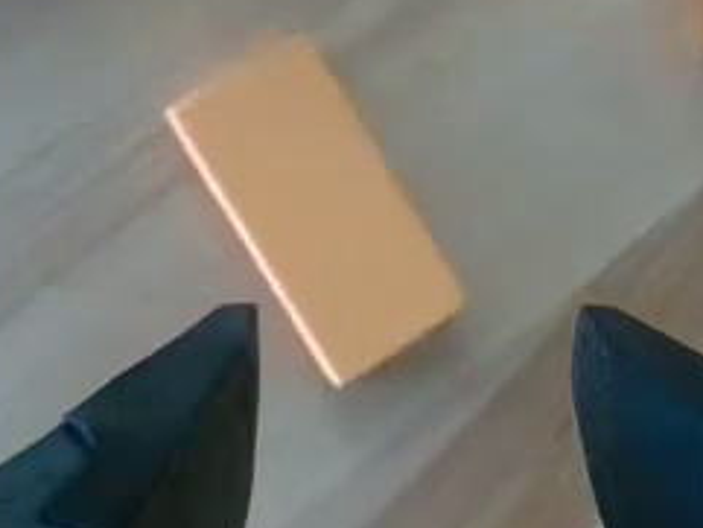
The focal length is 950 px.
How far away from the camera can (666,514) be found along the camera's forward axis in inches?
3.33

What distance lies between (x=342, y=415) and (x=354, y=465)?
10 millimetres

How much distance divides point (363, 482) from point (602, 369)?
10.6 centimetres

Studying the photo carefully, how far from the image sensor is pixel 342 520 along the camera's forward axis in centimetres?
19.4

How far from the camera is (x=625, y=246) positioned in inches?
8.02

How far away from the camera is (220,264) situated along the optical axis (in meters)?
0.187

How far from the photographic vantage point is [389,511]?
0.644ft

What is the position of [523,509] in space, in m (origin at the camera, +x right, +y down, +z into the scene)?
(0.036, 0.051, 0.202)

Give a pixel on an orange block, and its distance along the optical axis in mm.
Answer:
[313,205], 176 mm

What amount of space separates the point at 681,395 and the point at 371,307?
9.9 centimetres

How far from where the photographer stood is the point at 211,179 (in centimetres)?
17.4

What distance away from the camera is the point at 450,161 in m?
0.195

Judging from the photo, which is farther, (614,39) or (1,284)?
(614,39)

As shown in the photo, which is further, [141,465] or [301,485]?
[301,485]

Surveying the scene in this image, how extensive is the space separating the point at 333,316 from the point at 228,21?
6.2cm

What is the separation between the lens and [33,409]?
182 mm

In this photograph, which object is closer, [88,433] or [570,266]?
[88,433]

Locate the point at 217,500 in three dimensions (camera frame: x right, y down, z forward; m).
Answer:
(-0.012, 0.021, 0.086)
